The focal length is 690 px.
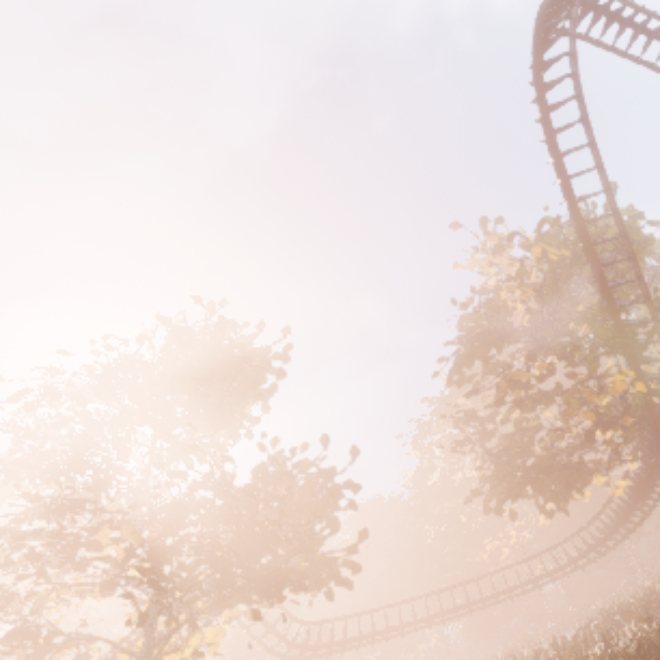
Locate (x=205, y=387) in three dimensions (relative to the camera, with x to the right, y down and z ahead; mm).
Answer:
(-3677, 1796, 22616)

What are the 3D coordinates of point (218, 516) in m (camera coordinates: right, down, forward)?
(-2.70, 4.83, 18.66)

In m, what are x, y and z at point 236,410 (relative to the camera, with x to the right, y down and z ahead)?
(-2.82, 2.62, 23.13)

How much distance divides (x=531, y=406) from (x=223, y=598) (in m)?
16.3

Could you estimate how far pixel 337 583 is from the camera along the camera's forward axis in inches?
885

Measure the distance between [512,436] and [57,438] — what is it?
2024 centimetres

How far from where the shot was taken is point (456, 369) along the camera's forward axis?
3382 centimetres

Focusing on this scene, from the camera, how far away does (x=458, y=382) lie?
3215 cm

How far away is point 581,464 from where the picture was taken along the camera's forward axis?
27526mm

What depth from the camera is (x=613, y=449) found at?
2760cm

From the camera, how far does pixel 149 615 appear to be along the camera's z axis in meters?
21.0

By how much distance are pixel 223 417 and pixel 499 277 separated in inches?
760

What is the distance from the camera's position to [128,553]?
19448mm

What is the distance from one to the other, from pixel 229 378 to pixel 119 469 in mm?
4518

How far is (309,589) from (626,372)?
14920 millimetres

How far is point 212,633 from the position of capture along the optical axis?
2492cm

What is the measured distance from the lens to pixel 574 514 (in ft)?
232
